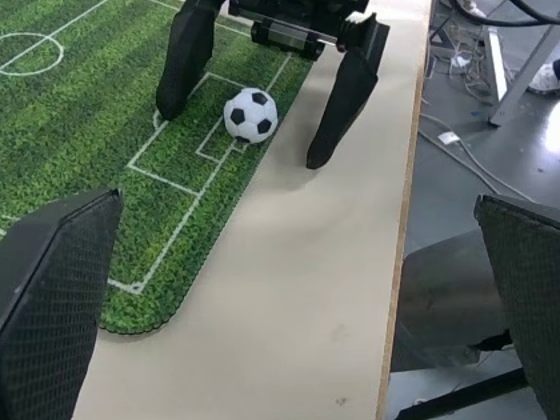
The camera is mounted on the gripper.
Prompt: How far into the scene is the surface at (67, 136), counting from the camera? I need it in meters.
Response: 0.195m

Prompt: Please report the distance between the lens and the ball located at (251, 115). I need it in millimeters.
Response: 210mm

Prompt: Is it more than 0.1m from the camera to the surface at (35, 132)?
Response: yes

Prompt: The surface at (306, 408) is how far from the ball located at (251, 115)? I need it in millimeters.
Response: 113mm

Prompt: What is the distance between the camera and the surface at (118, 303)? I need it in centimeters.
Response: 15.3cm

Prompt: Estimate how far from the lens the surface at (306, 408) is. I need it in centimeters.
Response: 14.9cm

